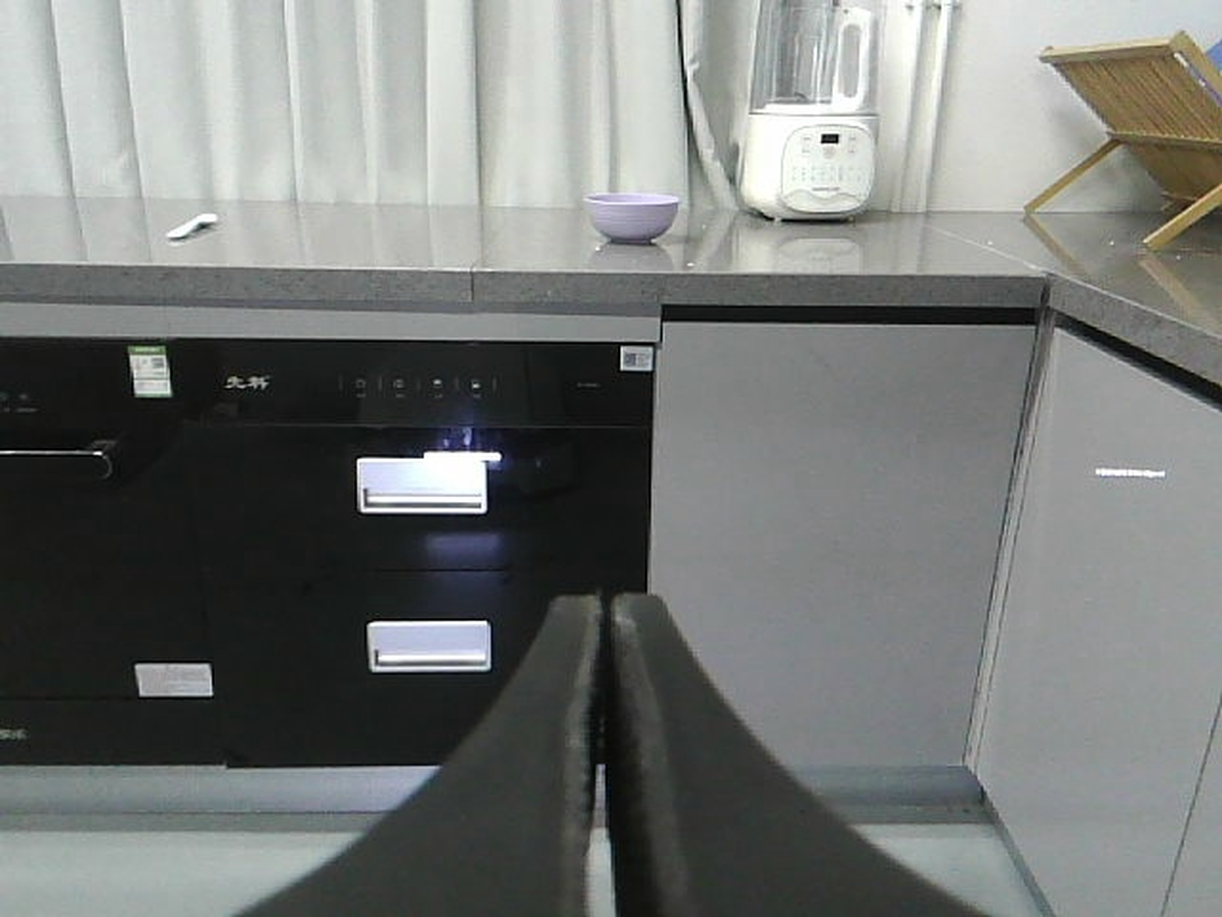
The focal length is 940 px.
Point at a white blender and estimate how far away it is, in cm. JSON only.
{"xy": [812, 123], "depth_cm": 142.4}
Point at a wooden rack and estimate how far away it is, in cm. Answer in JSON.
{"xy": [1156, 90], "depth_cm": 135.8}
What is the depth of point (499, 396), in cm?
115.5
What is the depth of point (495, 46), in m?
1.57
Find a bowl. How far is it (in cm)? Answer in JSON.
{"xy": [625, 218], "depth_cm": 129.2}
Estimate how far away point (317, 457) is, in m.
1.19
